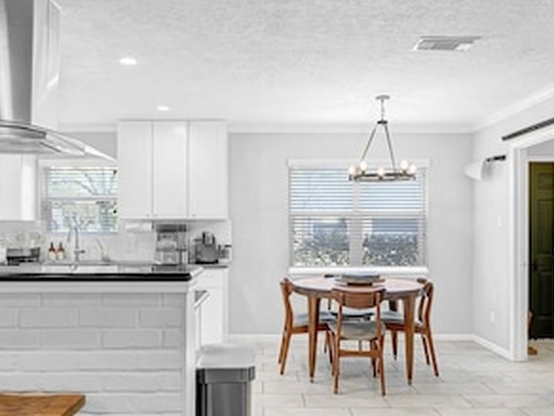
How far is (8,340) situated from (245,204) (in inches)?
180

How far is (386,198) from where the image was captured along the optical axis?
716 centimetres

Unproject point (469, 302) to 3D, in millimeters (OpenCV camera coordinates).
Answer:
(2092, 1040, 7059)

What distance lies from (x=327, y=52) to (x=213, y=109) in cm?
210

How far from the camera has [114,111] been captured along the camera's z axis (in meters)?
6.11

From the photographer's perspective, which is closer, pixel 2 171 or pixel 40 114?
pixel 40 114

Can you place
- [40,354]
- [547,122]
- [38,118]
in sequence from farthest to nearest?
1. [547,122]
2. [38,118]
3. [40,354]

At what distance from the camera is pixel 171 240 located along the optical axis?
6772 mm

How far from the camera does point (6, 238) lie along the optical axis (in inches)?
267

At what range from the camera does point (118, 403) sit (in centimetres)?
251

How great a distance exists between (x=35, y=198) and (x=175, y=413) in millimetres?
4900

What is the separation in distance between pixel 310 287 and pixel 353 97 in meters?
1.65

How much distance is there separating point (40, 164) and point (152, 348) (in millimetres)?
4973

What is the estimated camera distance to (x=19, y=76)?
2903mm

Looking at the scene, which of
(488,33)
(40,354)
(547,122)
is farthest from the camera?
(547,122)

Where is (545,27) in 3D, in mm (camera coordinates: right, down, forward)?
(1487, -997, 3657)

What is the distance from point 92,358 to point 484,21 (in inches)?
105

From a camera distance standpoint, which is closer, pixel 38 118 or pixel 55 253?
pixel 38 118

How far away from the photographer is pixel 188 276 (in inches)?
99.1

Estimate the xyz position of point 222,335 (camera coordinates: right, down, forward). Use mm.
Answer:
(-550, 1287, 6463)

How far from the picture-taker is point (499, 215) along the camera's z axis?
6230 millimetres

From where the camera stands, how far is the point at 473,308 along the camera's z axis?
702 cm

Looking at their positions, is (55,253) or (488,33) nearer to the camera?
(488,33)
